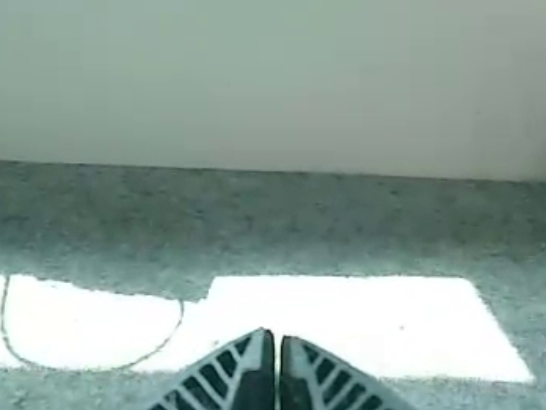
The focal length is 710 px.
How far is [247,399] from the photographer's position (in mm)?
119

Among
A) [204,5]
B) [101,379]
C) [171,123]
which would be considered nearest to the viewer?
[101,379]

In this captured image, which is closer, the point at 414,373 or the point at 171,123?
the point at 414,373

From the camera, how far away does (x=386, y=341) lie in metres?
0.38

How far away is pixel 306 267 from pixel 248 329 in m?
0.06

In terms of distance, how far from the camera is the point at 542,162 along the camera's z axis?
52.6cm

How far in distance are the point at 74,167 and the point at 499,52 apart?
0.30 meters

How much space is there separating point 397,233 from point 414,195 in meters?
0.05

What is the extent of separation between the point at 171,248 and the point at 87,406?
0.406ft

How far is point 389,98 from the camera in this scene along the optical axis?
1.617 feet

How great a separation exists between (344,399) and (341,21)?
38.2 centimetres

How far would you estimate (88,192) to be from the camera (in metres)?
0.48

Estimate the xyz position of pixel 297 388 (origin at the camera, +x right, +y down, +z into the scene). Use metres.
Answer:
(0.004, 0.030, 0.117)

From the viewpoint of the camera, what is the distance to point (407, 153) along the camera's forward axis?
1.704 ft

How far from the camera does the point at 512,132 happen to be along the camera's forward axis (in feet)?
1.68

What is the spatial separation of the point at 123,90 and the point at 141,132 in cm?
3.4

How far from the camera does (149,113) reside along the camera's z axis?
495 millimetres

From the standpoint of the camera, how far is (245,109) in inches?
19.47

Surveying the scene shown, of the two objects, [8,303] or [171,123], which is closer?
[8,303]

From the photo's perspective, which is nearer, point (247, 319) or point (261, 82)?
point (247, 319)

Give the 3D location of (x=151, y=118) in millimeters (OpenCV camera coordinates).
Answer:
(-83, -60, 497)

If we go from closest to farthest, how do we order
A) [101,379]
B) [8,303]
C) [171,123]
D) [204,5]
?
[101,379]
[8,303]
[204,5]
[171,123]

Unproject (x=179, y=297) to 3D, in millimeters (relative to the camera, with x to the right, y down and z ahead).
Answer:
(-52, 52, 404)
